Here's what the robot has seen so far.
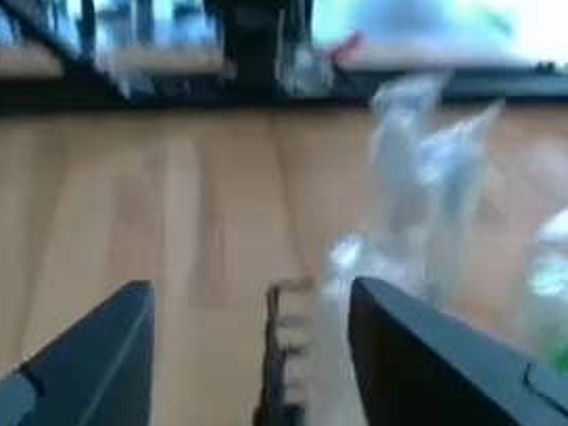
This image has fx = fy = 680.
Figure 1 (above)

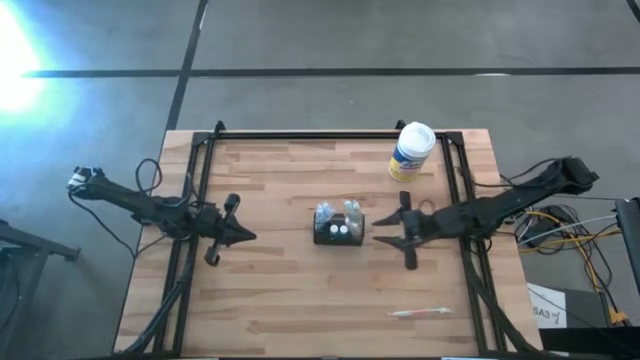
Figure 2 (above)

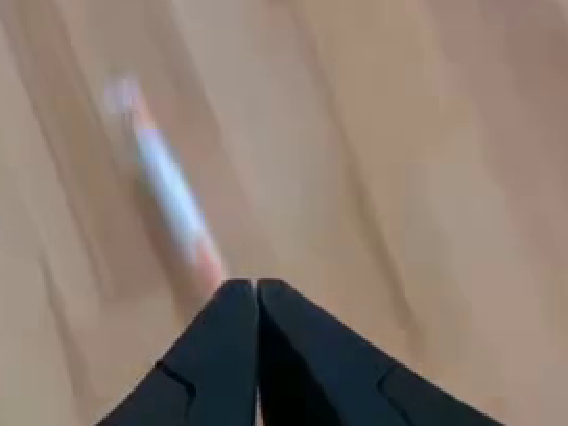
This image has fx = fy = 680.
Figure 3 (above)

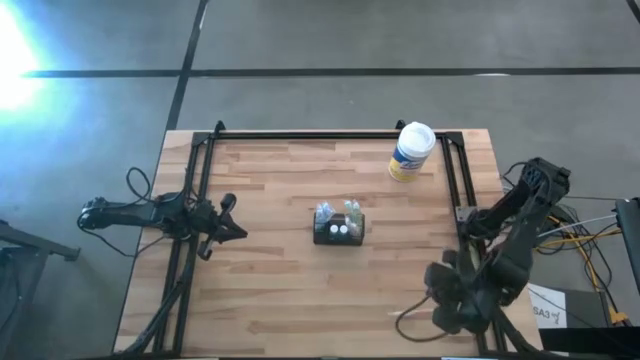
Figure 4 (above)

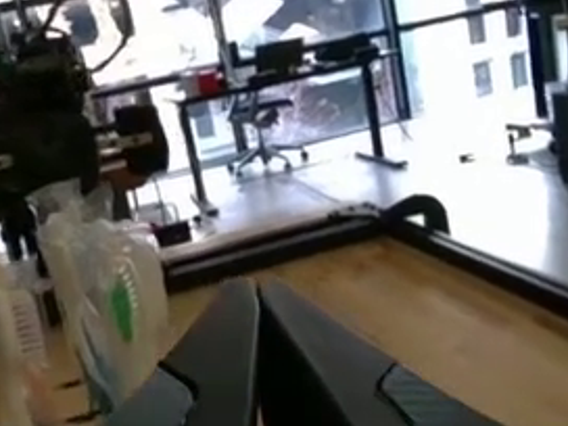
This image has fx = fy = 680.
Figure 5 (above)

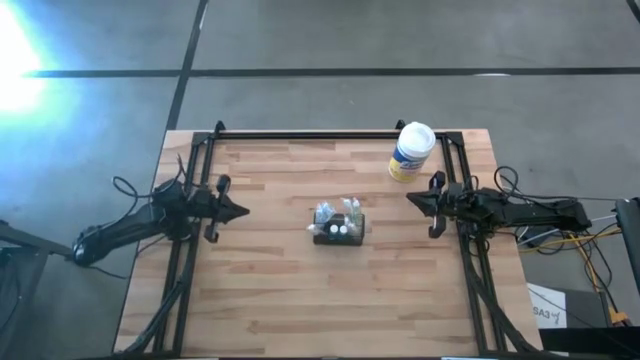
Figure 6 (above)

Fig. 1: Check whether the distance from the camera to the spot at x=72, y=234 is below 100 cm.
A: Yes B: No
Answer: A: Yes
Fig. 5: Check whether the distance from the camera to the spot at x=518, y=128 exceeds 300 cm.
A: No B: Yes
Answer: B: Yes
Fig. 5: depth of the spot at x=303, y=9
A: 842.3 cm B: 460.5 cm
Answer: B: 460.5 cm
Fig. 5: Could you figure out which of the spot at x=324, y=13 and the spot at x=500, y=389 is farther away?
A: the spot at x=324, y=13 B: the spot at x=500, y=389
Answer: A: the spot at x=324, y=13
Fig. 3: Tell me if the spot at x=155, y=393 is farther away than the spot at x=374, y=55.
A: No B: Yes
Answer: A: No
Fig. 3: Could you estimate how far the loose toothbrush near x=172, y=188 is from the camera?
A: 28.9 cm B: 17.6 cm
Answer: A: 28.9 cm
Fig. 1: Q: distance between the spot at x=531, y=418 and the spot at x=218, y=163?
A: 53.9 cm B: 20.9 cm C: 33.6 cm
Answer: A: 53.9 cm
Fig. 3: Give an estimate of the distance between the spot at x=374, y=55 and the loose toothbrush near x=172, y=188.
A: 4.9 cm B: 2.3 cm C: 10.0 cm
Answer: C: 10.0 cm
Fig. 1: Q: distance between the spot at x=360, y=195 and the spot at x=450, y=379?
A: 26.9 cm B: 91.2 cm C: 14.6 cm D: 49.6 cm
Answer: D: 49.6 cm
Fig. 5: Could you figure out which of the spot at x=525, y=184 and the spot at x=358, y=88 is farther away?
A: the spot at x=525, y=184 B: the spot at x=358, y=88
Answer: B: the spot at x=358, y=88
